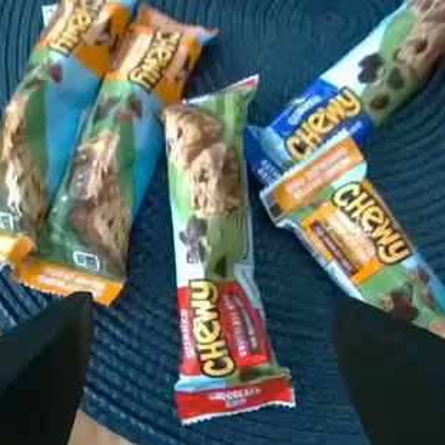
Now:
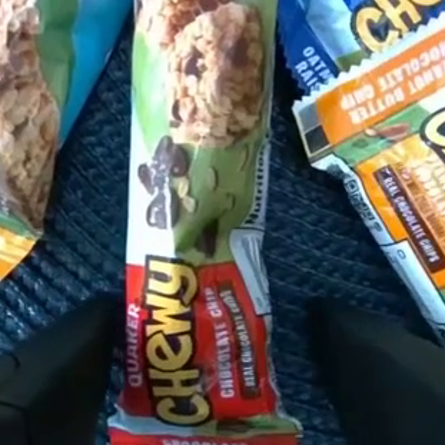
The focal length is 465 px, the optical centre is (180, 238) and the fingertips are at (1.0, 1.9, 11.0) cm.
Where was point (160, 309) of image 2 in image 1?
[199, 308]
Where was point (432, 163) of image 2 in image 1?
[339, 216]
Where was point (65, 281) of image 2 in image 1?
[136, 310]
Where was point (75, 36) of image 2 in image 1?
[135, 169]
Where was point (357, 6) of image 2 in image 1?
[286, 137]
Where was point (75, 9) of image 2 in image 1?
[134, 155]
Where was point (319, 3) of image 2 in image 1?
[266, 137]
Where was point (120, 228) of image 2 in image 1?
[167, 274]
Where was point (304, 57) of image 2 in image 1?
[262, 166]
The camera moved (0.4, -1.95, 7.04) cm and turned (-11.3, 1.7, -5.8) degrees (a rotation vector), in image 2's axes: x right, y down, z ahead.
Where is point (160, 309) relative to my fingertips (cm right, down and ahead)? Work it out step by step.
Same point in image 1: (199, 308)
Lens distortion: small
Corrected for the turn = (199, 308) rotated by (11.3, -1.7, 5.8) degrees = (183, 217)
Shift in y = 217 - 309 = -92 px
Pixels from centre = 217 - 238 = -21 px
Depth = (focal length * move down - pixels from centre * move ahead) / shift = (465 * (-1.95) - (-21) * 7.04) / (-92) = (-906.75 - (-147.84)) / (-92) = -758.91 / (-92) = 8.2 cm
Right of the camera = (x - centre x) * depth / focal length = (160 - 180) * 8.2 / 465 = -0.4 cm
Down from the camera = (y - centre y) * depth / focal length = (309 - 238) * 8.2 / 465 = 1.3 cm
Offset = (right, down, depth) - fingertips = (-0.4, 1.3, 8.2) - (1.0, 1.9, 11.0) = (-1.4, -0.6, -2.8) cm
Would closing now pinch that exact spot? maybe
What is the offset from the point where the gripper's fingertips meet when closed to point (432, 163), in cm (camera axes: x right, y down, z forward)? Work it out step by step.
Same point in image 1: (339, 216)
Lens distortion: small
Corrected for the turn = (339, 216) rotated by (11.3, -1.7, 5.8) degrees = (334, 139)
Shift in x = 334 - 432 = -98 px
Pixels from centre = 334 - 180 = 154 px
Depth = (focal length * move right - pixels from centre * move ahead) / shift = (465 * 0.4 - 154 * 7.04) / (-98) = (186 - 1084.16) / (-98) = -898.16 / (-98) = 9.2 cm
Right of the camera = (x - centre x) * depth / focal length = (432 - 180) * 9.2 / 465 = 5.0 cm
Down from the camera = (y - centre y) * depth / focal length = (163 - 238) * 9.2 / 465 = -1.5 cm
Offset = (right, down, depth) - fingertips = (5.0, -1.5, 9.2) - (1.0, 1.9, 11.0) = (4.0, -3.4, -1.8) cm
Would closing now pinch that exact spot? no
